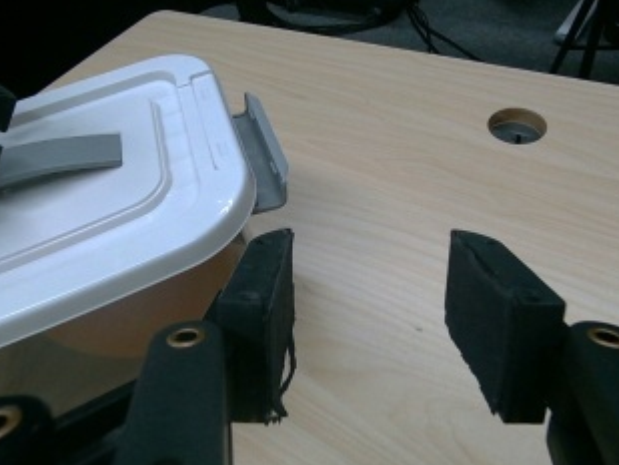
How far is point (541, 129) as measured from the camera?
0.38m

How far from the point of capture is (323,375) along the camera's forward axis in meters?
0.28

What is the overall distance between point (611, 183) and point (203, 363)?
36.5 centimetres

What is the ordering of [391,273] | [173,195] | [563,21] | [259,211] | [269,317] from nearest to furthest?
[269,317], [173,195], [259,211], [391,273], [563,21]

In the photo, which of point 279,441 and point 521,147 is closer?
point 279,441

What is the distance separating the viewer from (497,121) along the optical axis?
0.40 m

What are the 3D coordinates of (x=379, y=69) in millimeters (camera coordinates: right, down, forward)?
(76, -176, 465)

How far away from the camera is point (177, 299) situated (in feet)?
0.79

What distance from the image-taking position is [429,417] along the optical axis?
0.25 meters

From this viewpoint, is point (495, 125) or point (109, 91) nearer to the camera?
point (109, 91)

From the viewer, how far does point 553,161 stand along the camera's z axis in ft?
1.14

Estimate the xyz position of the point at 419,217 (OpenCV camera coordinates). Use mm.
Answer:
(87, -12, 336)

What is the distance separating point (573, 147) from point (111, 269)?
1.176 ft

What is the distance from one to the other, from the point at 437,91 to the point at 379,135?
0.274ft

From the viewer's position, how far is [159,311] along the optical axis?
0.795 ft

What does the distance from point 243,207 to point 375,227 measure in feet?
0.54

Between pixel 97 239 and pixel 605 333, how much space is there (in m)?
0.20

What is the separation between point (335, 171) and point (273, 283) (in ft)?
1.02

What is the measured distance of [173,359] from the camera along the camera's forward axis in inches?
2.57

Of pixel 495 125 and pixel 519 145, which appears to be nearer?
pixel 519 145

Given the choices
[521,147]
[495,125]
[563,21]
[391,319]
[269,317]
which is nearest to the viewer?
[269,317]

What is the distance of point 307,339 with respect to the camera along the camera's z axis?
0.29 m

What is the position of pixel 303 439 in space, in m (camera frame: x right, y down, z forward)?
(-0.003, 0.122, 0.254)
